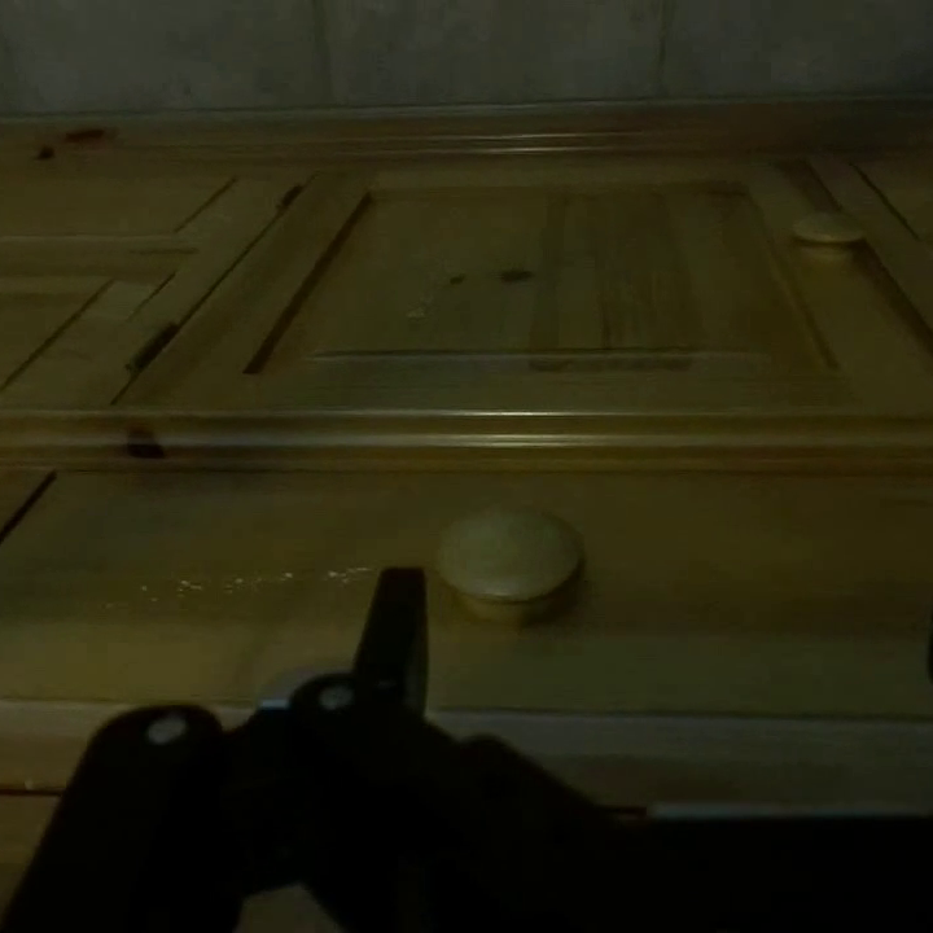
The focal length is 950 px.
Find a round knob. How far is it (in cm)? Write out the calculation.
Pixel: (512, 559)
Endpoints: (437, 552), (582, 575)
Size in the image = √((582 − 437)² + (575 − 552)²) = 147 px
Real size ≈ 4.7 cm
Depth = focal length × real size ÷ size in the image = 950 × 4.7 ÷ 147 = 30.4 cm
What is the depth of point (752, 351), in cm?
44.9
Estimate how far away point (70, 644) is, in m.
0.30
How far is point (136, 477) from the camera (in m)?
0.38
